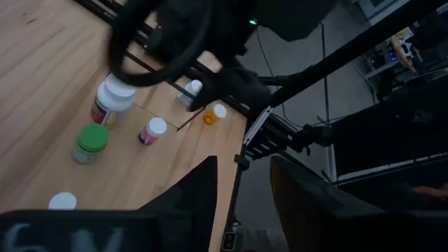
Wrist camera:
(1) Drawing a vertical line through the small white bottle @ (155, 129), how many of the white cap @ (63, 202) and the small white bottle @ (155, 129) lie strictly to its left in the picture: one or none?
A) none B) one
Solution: B) one
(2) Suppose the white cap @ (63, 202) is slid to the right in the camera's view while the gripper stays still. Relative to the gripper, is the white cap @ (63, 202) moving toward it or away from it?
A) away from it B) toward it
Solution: B) toward it
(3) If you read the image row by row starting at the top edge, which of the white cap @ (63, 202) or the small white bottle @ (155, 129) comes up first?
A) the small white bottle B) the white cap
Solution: A) the small white bottle
